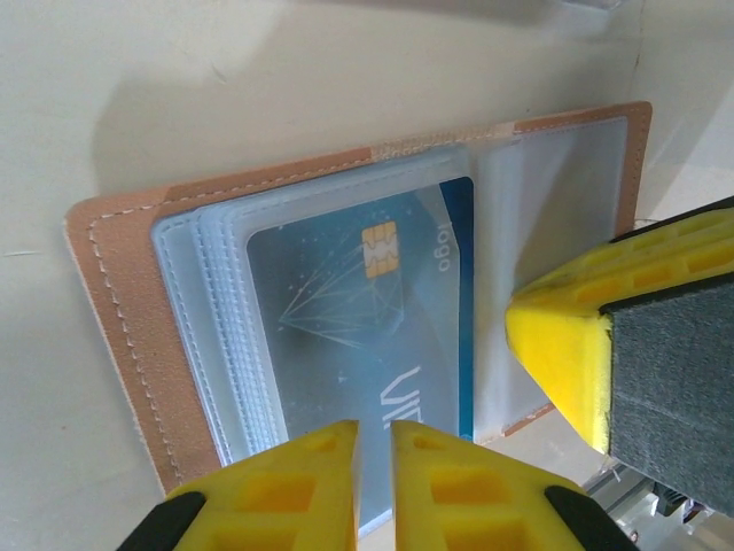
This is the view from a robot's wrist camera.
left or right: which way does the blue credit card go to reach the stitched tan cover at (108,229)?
Left

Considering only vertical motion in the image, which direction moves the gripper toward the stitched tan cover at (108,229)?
Up

